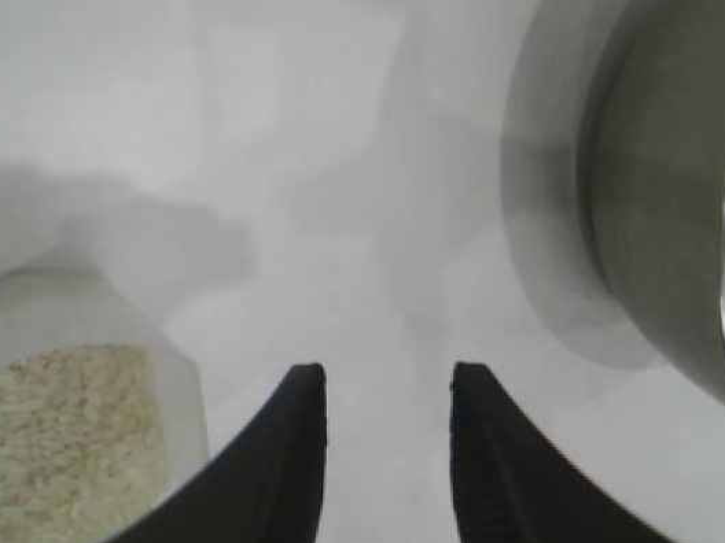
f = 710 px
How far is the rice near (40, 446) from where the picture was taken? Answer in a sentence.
The distance between the lens and the rice near (40, 446) is 170 mm.

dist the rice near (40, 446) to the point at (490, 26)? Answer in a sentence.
The segment joining the rice near (40, 446) and the point at (490, 26) has a length of 200 mm.

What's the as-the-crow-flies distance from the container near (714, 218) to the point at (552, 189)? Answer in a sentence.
In the real scene, the container near (714, 218) and the point at (552, 189) are separated by 92 mm, point to point.

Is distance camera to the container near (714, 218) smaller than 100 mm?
no

